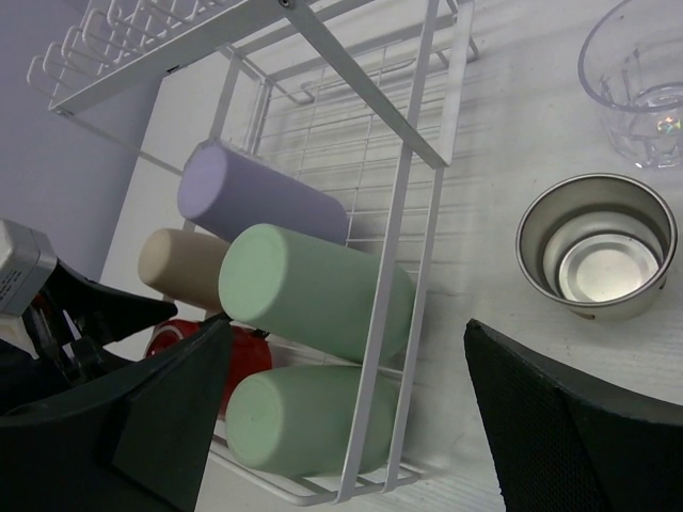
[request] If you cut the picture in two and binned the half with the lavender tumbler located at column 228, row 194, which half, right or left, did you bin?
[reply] Left.
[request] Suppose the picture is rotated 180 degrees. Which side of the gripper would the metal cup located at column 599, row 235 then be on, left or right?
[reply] Left.
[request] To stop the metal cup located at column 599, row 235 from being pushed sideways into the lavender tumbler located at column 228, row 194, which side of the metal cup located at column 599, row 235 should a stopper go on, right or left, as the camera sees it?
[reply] Left.
